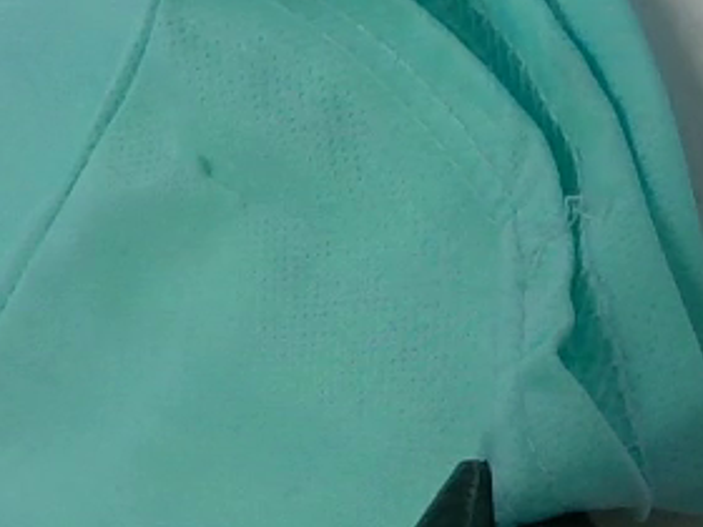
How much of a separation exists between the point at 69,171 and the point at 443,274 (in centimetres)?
8.4

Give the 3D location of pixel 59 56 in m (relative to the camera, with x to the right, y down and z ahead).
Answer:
(-0.054, -0.038, 0.199)

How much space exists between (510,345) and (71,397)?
0.348 feet

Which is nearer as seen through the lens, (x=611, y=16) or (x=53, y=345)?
(x=611, y=16)

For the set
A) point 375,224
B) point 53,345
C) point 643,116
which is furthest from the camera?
point 53,345

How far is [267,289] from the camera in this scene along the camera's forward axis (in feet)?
0.558

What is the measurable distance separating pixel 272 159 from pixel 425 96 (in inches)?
1.19

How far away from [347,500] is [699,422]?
0.215 feet

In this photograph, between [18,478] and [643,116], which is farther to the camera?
[18,478]

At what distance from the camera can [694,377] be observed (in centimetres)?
12.4

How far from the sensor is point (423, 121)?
0.481ft

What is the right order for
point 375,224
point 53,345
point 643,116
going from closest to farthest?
point 643,116 < point 375,224 < point 53,345

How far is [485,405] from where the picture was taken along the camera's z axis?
0.478 ft

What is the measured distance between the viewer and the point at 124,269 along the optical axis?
7.53 inches

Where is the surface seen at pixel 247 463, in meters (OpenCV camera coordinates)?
(-0.018, 0.036, 0.179)

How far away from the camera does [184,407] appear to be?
18.7 centimetres

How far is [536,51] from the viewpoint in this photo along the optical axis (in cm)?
13.4

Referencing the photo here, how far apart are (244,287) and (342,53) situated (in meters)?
0.044

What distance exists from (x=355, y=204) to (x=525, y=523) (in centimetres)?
5.8

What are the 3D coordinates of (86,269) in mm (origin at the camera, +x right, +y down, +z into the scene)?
(-49, 2, 198)

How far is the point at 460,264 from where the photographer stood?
0.477 ft

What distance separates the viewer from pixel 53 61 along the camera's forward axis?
20.0 cm
